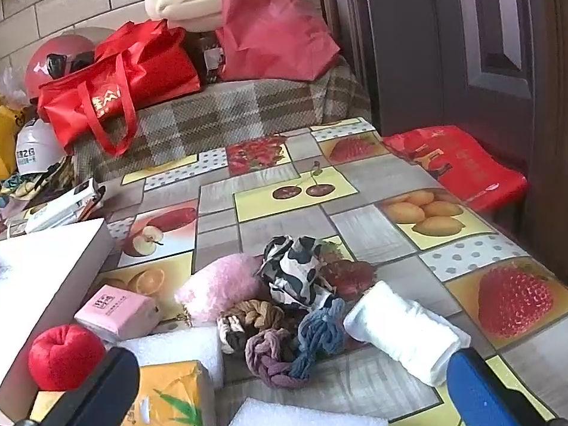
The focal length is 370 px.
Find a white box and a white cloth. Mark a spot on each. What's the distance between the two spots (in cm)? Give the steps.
White box: at (27, 286), depth ≈ 39.5 cm
White cloth: at (398, 326), depth ≈ 22.6 cm
Difference in the image plane ≈ 42.3 cm
Depth difference = 39.5 - 22.6 = 16.9 cm
Distance = √(difference in the image plane² + depth difference²) = √(42.3² + 16.9²) = 45.6 cm
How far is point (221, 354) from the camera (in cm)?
25.3
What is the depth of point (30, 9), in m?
0.797
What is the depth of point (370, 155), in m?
0.583
